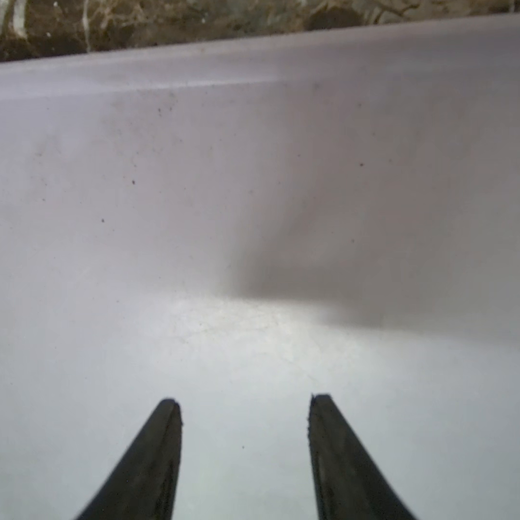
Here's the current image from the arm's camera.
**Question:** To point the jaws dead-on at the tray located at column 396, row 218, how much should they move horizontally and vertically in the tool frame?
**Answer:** 5.1 cm to the right, 4.2 cm up

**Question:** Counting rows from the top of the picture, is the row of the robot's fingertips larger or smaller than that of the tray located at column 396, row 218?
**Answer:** larger

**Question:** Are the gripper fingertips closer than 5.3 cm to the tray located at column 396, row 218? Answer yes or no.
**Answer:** no

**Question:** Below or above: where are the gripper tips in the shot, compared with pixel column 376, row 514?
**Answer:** above

